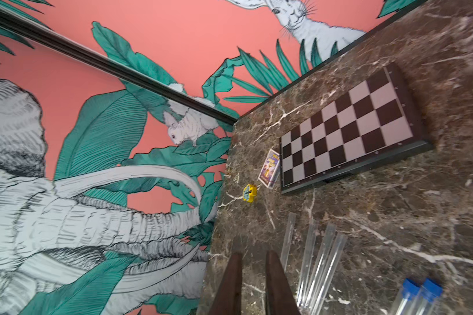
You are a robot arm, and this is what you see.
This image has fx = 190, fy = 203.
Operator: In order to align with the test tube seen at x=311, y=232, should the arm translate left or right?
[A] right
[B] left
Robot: [A]
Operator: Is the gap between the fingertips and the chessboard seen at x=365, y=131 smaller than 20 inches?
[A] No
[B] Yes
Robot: [B]
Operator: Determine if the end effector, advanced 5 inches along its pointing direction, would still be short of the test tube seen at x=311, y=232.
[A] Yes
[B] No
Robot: [A]
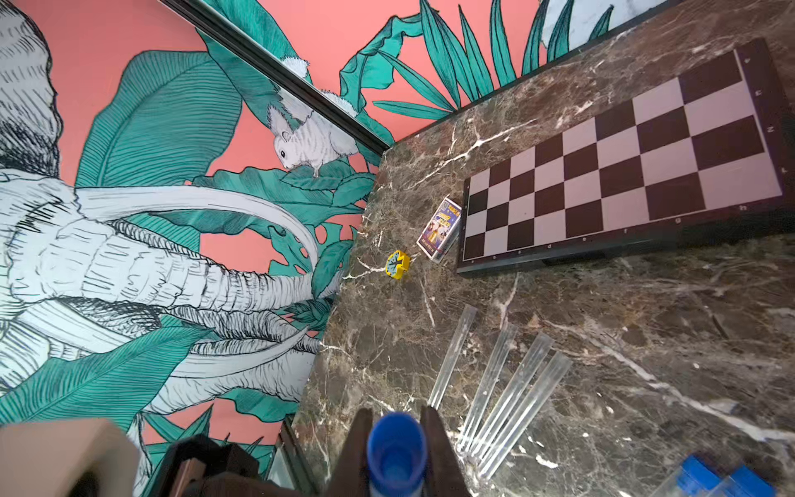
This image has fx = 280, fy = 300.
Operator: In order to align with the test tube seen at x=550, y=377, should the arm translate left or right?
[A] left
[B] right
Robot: [B]
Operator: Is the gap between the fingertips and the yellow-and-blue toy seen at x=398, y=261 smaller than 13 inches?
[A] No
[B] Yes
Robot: [A]
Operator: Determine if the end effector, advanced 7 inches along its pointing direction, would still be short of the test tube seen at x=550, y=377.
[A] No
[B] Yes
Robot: [A]
